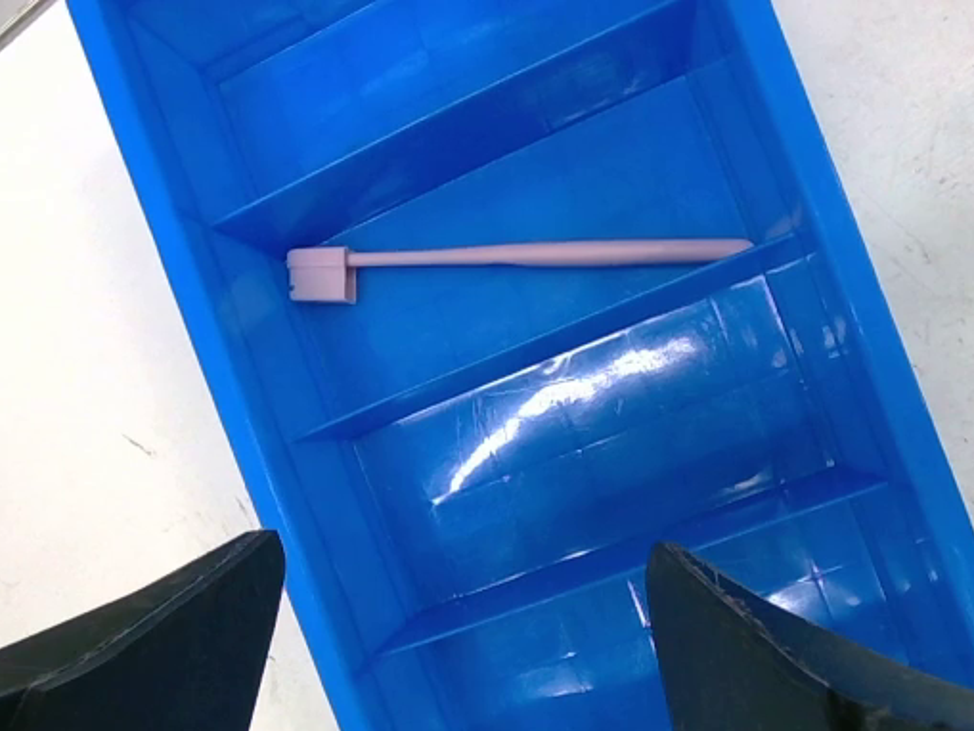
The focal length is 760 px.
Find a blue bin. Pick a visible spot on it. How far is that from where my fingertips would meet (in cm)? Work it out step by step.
Where the fingertips would meet: pixel (460, 554), depth ≈ 14.9 cm
Blue bin: pixel (471, 444), depth ≈ 31.1 cm
Ahead = object depth − fingertip depth = 31.1 − 14.9 = 16.2 cm
Right of the fingertips ≈ -0.1 cm
Down from the fingertips ≈ -2.7 cm
Total distance = √(ahead² + right² + down²) = √(16.2² + (-0.1)² + (-2.7)²) = 16.4 cm
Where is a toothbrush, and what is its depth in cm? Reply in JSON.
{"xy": [322, 272], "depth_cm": 30.3}
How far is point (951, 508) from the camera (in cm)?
20.6
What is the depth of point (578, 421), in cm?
30.3
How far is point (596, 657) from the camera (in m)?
0.31
